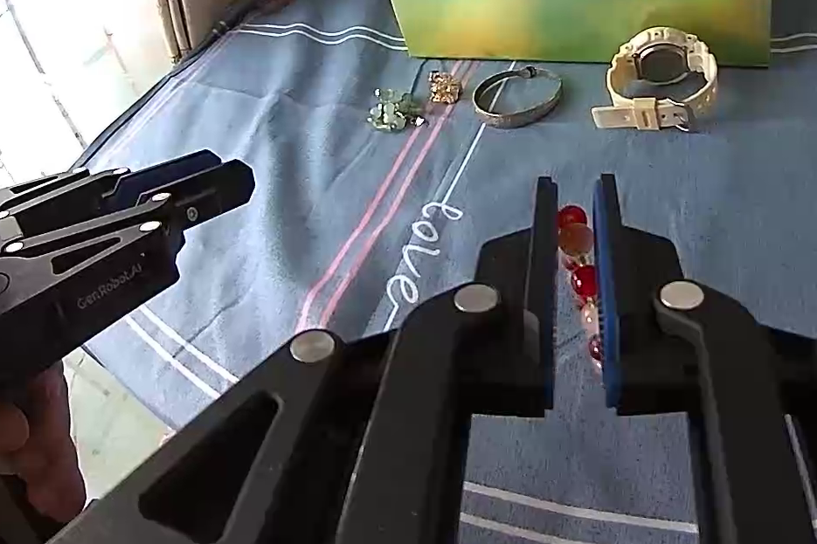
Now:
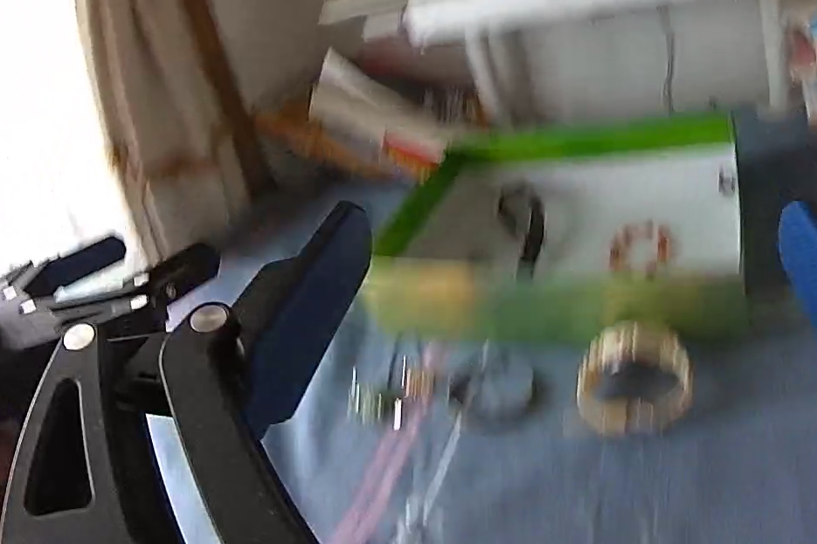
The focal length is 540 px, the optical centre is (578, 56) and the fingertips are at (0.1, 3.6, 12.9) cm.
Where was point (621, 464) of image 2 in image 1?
[648, 158]
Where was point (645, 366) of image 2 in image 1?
[676, 54]
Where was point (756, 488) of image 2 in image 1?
[782, 186]
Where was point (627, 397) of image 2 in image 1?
[655, 97]
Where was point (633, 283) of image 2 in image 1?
out of view
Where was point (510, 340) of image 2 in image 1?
[538, 56]
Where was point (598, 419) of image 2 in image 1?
[627, 110]
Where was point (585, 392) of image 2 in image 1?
[616, 80]
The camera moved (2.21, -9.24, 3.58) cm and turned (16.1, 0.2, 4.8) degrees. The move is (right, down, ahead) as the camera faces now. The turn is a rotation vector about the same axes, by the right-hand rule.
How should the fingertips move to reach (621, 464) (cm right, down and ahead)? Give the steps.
Match in image 1: (648, 158)
Lens distortion: too large to triangulate
Depth by eye ≈ 23.4 cm
Right of the camera ≈ 2.4 cm
Down from the camera ≈ 22.5 cm
Offset = (right, down, depth) - fingertips = (2.4, 22.5, 23.4) - (0.1, 3.6, 12.9) = (2.3, 18.9, 10.5) cm
Would closing now pinch that exact spot? no
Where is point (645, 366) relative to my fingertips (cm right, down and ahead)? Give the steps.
Match in image 1: (676, 54)
Lens distortion: too large to triangulate
Depth by eye ≈ 28.6 cm
Right of the camera ≈ 4.1 cm
Down from the camera ≈ 18.8 cm
Offset = (right, down, depth) - fingertips = (4.1, 18.8, 28.6) - (0.1, 3.6, 12.9) = (4.0, 15.2, 15.7) cm
Would closing now pinch that exact spot? no
